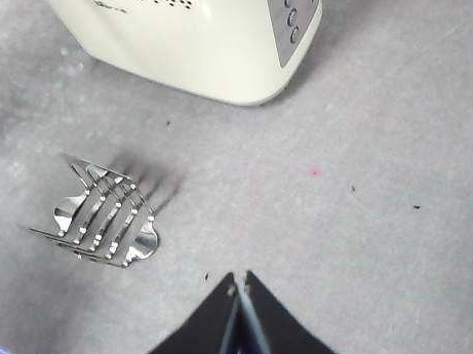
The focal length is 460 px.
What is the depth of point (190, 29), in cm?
35.2
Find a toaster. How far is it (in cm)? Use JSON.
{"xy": [214, 24], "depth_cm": 33.6}
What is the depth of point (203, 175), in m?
0.44
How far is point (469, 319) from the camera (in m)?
0.34
